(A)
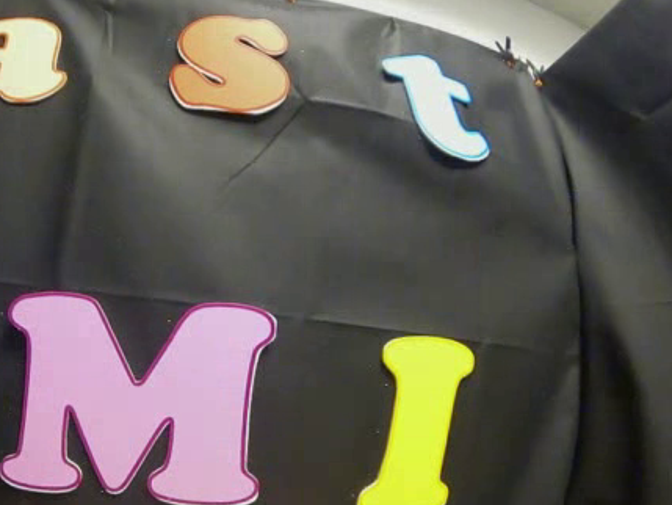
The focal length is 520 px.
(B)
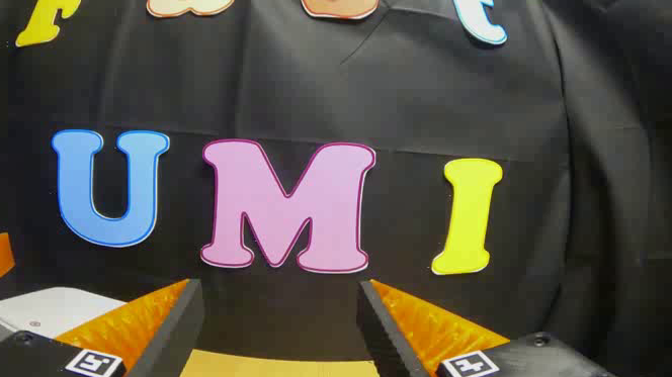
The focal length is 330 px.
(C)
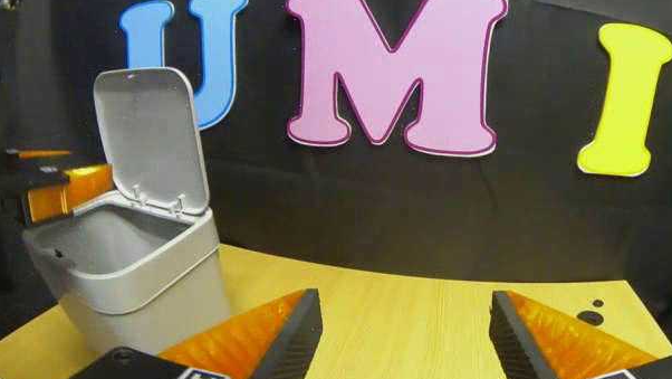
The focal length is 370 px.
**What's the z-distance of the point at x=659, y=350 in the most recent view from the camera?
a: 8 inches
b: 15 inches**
b

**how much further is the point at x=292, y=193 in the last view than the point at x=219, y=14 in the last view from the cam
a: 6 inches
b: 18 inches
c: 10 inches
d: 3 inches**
a

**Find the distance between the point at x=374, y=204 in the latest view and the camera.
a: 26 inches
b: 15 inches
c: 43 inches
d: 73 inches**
a

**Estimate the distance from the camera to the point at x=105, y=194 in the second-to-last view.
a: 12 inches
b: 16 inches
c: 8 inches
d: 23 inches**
d

